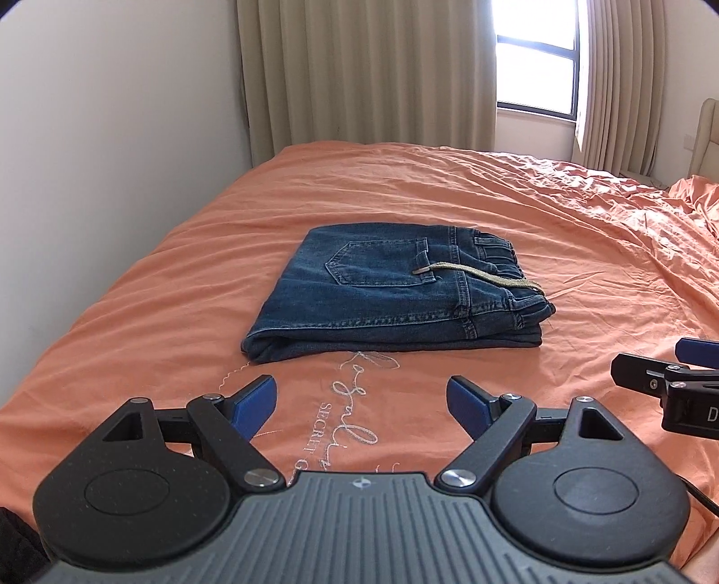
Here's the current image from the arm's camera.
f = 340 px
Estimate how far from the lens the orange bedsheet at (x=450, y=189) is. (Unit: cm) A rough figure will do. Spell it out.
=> Seventy-two centimetres
